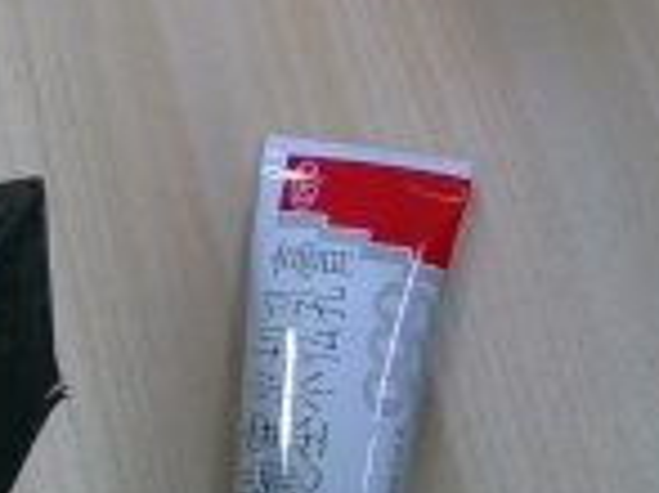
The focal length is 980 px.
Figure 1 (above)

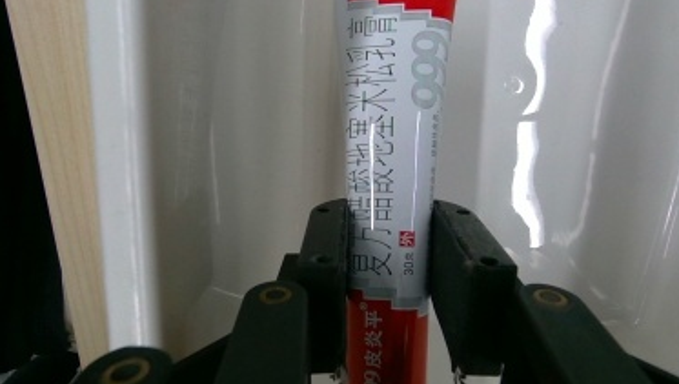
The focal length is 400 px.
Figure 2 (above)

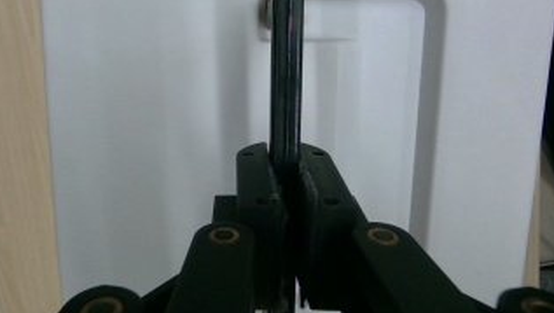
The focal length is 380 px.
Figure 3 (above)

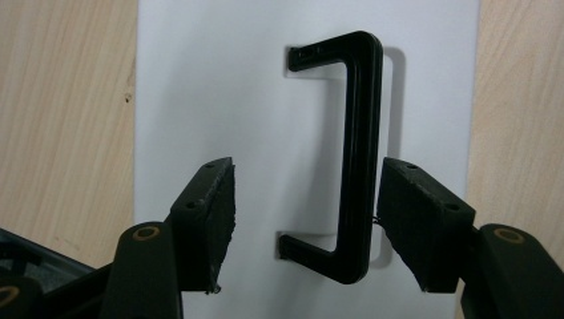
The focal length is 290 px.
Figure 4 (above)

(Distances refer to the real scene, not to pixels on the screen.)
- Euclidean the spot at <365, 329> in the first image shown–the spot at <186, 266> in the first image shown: 33 mm
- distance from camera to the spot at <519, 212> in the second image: 175 mm
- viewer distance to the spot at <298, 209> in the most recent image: 150 mm
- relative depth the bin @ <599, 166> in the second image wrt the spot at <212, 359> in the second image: 101 mm
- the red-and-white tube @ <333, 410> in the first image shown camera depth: 138 mm
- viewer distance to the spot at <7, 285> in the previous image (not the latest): 359 mm
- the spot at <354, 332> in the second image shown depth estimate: 96 mm
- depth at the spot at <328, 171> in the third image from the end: 178 mm
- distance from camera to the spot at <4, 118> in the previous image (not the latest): 329 mm
